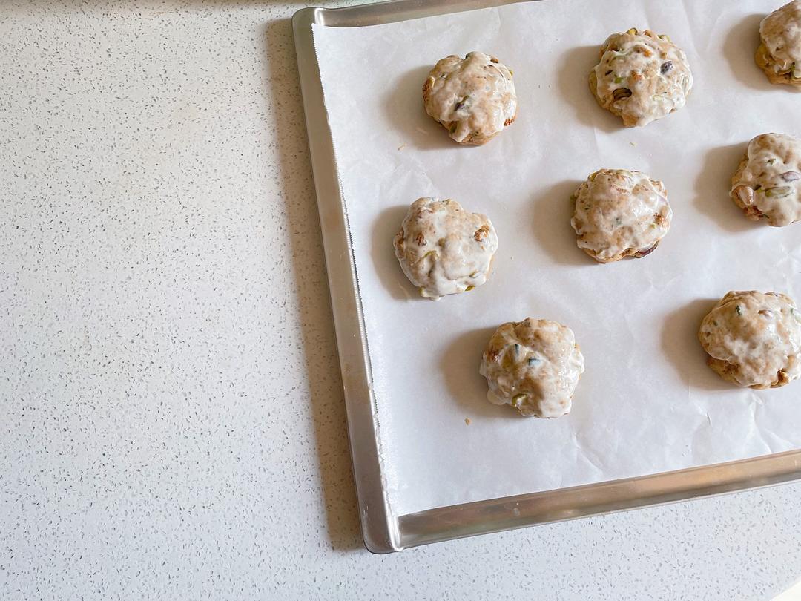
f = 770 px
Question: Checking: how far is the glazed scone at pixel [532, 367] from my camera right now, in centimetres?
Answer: 46.9 centimetres.

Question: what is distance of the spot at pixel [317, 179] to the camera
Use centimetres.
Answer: 50.4 centimetres.

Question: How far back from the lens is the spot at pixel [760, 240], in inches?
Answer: 19.9 inches.

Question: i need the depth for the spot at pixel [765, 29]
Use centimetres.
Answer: 51.4 centimetres.

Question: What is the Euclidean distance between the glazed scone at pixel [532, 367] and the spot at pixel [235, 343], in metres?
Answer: 0.190 metres.

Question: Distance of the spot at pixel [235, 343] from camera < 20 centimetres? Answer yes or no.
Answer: No.

